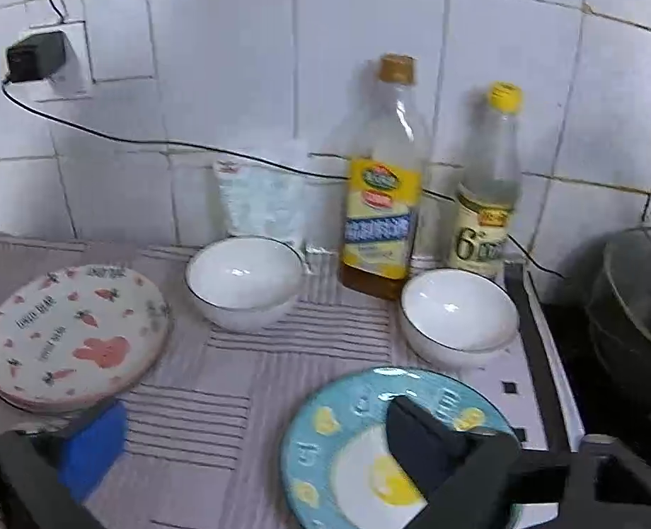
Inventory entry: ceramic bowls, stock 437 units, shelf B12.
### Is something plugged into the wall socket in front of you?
Yes, a black plug.

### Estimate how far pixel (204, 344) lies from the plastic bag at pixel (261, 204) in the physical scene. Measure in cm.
About 16.1 cm

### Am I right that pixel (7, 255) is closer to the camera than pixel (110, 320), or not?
Nope

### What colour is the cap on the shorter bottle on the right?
The cap on the shorter bottle is yellow.

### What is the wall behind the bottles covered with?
The wall is covered with white tiles.

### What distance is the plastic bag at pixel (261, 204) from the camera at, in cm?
About 56.3 cm

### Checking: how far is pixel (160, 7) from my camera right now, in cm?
About 47.8 cm

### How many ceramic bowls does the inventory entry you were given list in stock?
437 units

